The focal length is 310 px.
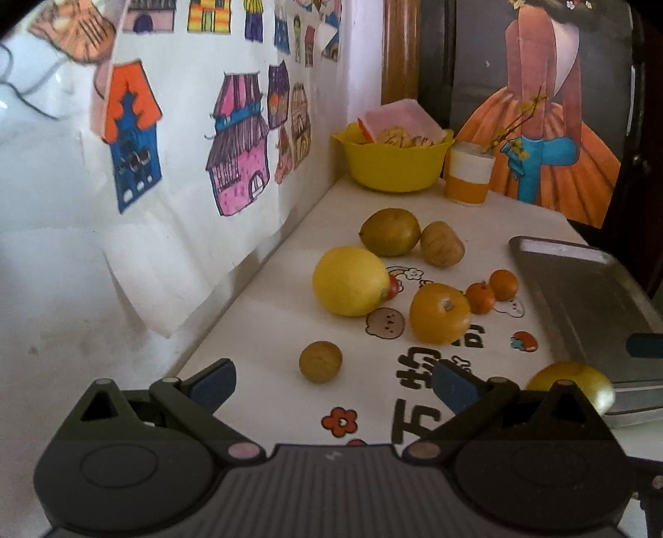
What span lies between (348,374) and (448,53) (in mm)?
847

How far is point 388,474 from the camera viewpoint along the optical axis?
0.165ft

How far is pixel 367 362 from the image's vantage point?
21.6 centimetres

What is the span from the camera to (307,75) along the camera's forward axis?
0.33 metres

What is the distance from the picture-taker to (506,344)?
0.755 ft

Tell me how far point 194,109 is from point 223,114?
3.0 cm

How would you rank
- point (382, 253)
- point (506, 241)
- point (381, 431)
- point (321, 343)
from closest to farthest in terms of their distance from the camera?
point (381, 431) < point (321, 343) < point (382, 253) < point (506, 241)

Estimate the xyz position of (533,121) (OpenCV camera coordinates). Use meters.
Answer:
(0.564, -0.467, 0.635)

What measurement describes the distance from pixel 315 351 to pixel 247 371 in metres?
0.05

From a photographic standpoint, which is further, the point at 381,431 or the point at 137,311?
the point at 381,431

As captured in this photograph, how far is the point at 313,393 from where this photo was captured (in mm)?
192

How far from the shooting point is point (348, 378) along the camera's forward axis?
0.669ft

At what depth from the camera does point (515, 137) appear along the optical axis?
0.68 meters

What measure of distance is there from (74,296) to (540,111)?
100.0cm

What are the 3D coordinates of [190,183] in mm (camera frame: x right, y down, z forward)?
(-94, -68, 177)

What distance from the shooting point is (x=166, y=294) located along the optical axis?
16.4 cm

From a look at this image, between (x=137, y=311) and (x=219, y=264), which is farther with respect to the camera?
(x=219, y=264)
